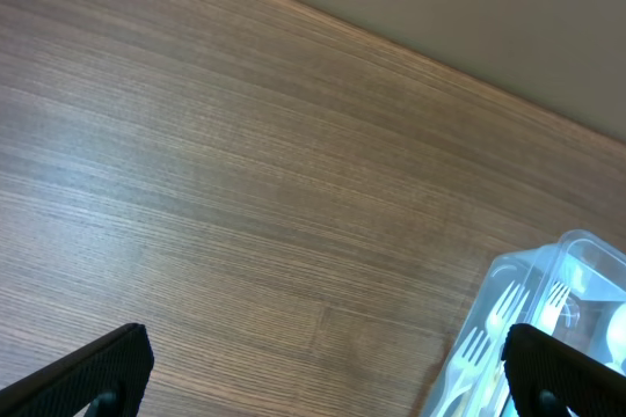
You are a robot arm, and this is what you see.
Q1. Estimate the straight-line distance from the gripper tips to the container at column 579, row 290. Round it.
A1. Approx. 15 inches

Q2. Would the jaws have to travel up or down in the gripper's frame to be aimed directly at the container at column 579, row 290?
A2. Down

